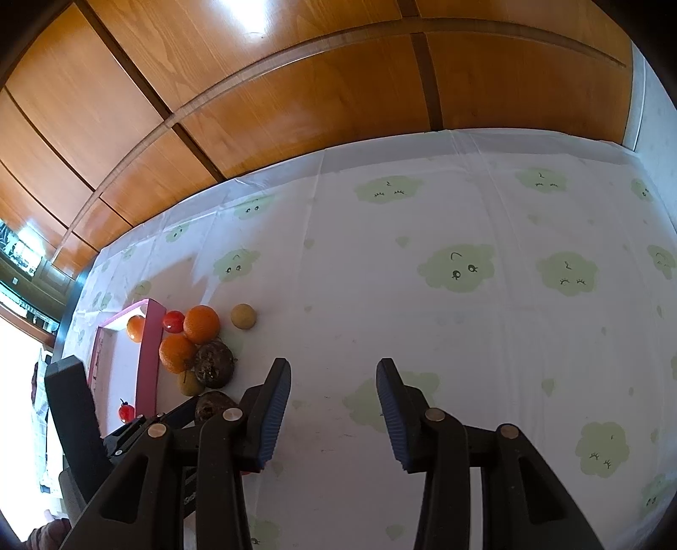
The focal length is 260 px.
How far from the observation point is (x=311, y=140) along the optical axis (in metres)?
0.34

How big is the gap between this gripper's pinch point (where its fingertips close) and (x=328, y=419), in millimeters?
70

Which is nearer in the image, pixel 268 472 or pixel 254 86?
pixel 268 472

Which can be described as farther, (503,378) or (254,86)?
(254,86)

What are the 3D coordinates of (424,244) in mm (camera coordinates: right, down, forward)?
(79, -44, 213)

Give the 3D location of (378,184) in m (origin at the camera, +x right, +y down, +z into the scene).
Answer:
(0.049, -0.122, 0.265)

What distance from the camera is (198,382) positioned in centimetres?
21.4

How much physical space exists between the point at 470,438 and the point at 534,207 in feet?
0.77

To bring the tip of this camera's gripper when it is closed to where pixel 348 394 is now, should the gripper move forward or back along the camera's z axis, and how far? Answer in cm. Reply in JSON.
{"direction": "forward", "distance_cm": 5.0}

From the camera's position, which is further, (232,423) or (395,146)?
(395,146)

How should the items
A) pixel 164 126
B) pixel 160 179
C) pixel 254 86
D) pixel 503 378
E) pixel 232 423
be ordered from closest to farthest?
pixel 232 423, pixel 503 378, pixel 254 86, pixel 164 126, pixel 160 179

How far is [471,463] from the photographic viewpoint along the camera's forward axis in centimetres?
6.2

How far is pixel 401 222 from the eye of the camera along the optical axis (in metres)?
0.23

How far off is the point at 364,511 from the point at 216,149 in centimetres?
50.8

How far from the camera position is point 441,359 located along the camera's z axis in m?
0.17

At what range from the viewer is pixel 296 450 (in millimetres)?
169

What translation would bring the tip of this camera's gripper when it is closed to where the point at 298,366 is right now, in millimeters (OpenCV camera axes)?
(-29, 21, 73)

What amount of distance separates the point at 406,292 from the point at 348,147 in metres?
0.23

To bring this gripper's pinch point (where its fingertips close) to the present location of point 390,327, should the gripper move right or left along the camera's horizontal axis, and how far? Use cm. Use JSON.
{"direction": "right", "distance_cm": 4.2}

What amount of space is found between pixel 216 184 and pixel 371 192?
1.095 ft

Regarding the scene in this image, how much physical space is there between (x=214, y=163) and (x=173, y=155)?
88 millimetres

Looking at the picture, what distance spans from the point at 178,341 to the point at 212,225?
19.4 centimetres

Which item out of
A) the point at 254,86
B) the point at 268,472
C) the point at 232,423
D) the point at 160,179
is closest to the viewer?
the point at 232,423

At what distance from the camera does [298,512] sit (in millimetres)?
143

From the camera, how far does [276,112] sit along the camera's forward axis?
299mm

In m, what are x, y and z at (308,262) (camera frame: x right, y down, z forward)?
(-0.024, -0.032, 0.248)

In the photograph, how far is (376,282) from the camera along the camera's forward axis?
21.3cm
